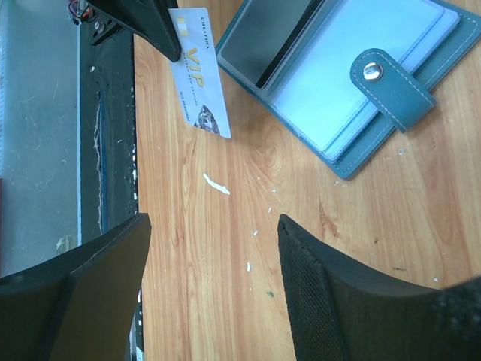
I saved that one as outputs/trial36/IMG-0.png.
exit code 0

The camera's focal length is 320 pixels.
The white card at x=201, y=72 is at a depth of 211 millimetres.
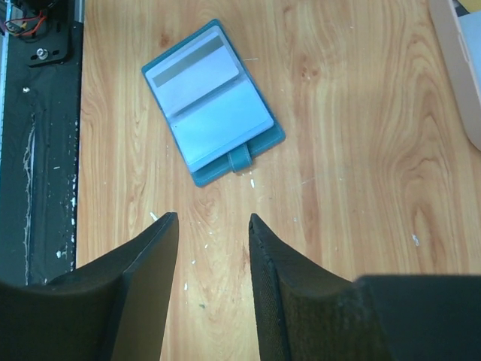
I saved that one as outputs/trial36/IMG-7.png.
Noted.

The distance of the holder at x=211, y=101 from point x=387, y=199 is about 192 millimetres.
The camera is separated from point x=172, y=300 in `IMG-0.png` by 293 millimetres.
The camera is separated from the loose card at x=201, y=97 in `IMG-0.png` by 227 millimetres.
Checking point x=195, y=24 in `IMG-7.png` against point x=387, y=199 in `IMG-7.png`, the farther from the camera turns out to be point x=195, y=24 in `IMG-7.png`.
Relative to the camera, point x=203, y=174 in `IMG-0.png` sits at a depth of 279 millimetres.
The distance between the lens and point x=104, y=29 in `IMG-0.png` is 387 millimetres.
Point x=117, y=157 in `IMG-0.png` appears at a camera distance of 364 millimetres.
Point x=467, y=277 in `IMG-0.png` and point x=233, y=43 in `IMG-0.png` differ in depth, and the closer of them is point x=467, y=277 in `IMG-0.png`.
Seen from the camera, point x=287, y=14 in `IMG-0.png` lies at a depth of 221 millimetres.
